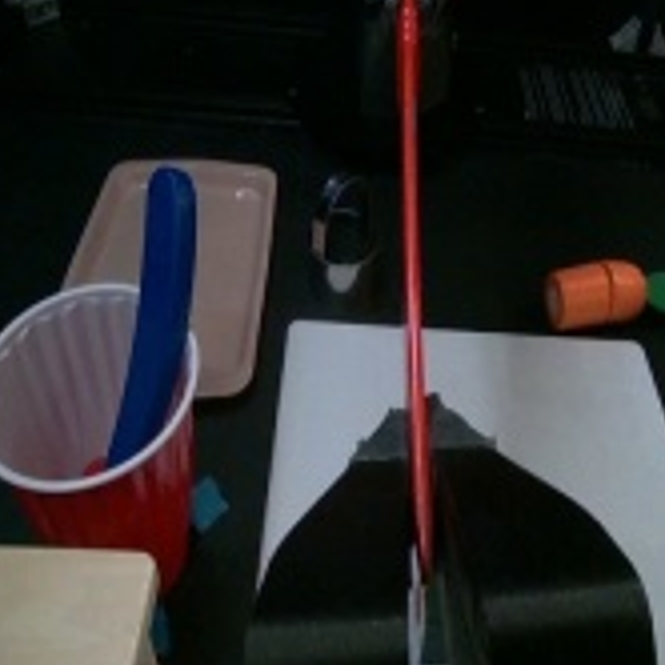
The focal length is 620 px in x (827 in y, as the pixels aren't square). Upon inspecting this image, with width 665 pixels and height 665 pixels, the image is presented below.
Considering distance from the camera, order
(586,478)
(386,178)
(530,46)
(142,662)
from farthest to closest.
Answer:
(530,46) → (386,178) → (586,478) → (142,662)

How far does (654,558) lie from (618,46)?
56.9cm

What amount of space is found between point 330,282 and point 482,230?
0.492 ft

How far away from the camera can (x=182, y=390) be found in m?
0.284

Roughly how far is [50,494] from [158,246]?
8.6cm

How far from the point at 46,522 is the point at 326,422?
7.01 inches

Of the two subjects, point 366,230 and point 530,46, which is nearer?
point 366,230

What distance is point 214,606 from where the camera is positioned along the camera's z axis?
13.21 inches

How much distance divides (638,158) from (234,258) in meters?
0.402

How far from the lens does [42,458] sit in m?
0.308

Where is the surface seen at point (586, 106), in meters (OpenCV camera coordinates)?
(0.283, -0.189, 0.662)

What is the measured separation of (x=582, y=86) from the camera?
2.252 ft

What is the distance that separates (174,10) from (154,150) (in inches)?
9.68

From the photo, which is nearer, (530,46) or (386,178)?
(386,178)

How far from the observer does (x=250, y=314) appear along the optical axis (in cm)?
45.5

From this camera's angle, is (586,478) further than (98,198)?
No

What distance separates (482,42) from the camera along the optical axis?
2.381 ft

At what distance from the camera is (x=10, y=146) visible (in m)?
0.598

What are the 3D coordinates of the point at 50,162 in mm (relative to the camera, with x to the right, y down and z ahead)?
(-253, -115, 585)

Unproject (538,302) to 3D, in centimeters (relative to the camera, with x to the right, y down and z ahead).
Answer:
(16.1, -1.8, 47.0)

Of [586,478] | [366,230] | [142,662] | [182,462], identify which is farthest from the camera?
[366,230]

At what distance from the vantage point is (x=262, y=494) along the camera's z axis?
37.5 cm

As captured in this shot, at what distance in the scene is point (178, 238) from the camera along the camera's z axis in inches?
10.74
